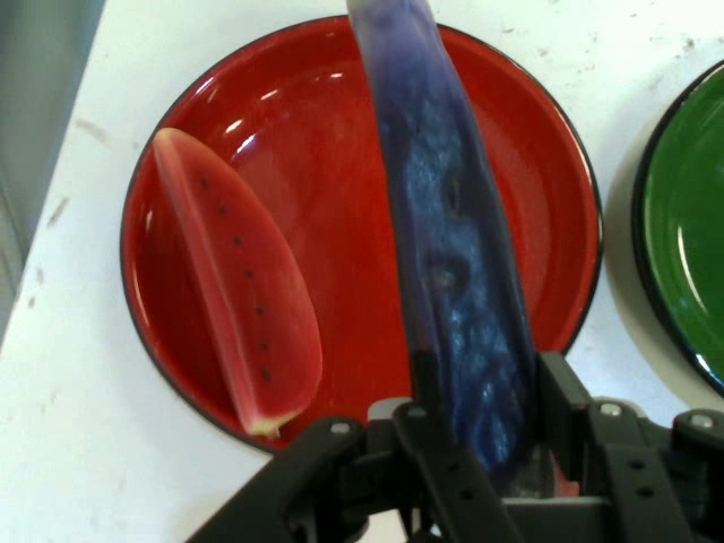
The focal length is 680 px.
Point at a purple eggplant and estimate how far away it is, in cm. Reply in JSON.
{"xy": [453, 249], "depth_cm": 17.8}
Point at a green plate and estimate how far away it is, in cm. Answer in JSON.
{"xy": [691, 216], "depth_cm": 36.4}
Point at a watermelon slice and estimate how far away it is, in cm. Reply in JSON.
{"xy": [238, 295], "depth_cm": 30.2}
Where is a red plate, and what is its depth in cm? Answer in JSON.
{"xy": [339, 171], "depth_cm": 39.2}
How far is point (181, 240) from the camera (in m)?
0.319
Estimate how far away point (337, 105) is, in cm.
40.1
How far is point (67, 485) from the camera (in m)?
0.355
